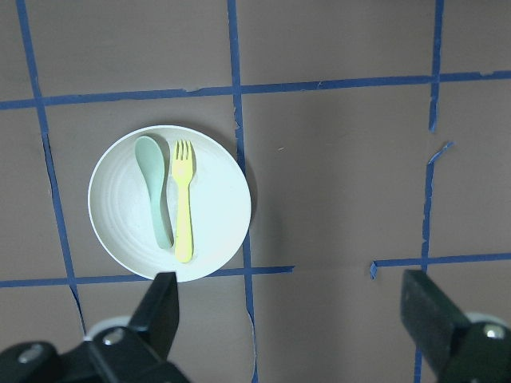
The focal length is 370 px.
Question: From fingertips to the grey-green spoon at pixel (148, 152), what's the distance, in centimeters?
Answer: around 33.8 cm

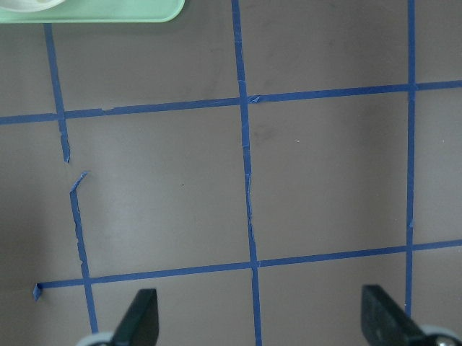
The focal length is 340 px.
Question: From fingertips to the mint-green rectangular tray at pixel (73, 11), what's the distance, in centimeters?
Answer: around 42.5 cm

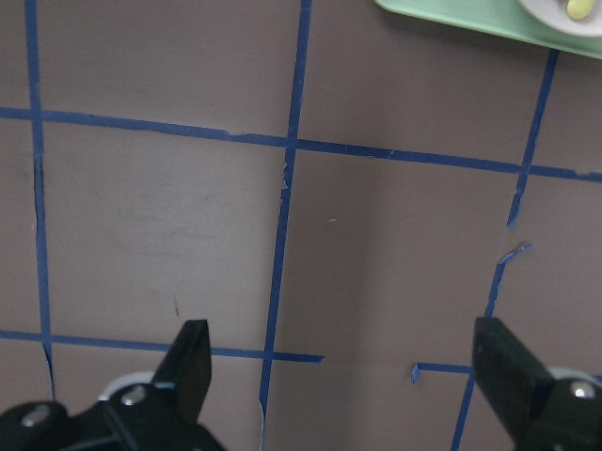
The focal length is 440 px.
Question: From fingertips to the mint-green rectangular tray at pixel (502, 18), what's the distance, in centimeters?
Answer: around 37.7 cm

